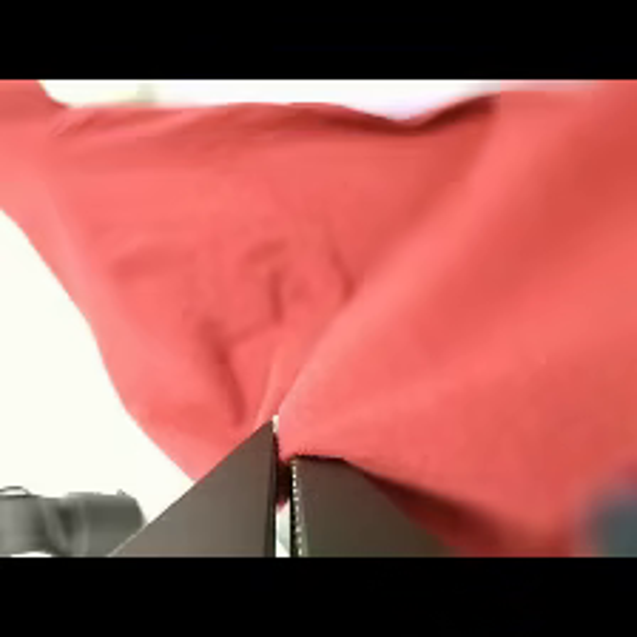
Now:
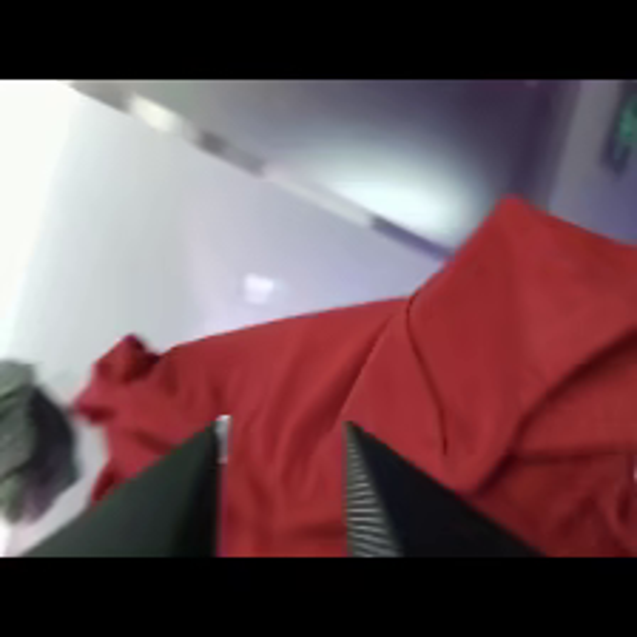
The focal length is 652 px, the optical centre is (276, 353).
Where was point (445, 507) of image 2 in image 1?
on the gripper
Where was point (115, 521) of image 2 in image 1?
on the gripper
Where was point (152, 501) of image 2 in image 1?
on the gripper
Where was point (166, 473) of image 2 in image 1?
on the gripper
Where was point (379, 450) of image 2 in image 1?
on the gripper
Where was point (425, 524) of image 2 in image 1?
on the gripper
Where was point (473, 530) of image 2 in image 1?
on the gripper
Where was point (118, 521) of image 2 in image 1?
on the gripper
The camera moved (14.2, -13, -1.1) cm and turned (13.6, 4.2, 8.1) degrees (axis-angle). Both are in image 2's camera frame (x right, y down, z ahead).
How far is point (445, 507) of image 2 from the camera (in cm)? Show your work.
In image 1: it moves with the camera, so can't triangulate
Depth by eye ~ 13.9 cm
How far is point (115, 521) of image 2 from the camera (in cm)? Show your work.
In image 1: it moves with the camera, so can't triangulate
Depth by eye ~ 14.1 cm
